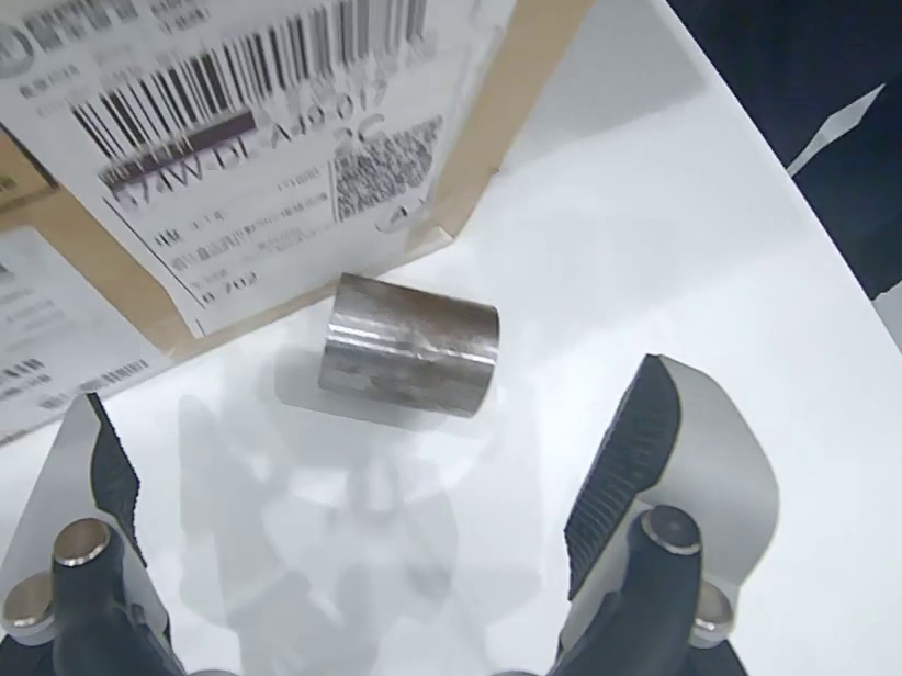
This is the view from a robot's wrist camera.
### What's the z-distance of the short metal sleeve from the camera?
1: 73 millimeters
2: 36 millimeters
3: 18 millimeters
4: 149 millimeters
4: 149 millimeters

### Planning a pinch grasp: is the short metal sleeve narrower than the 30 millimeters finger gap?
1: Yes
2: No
2: No

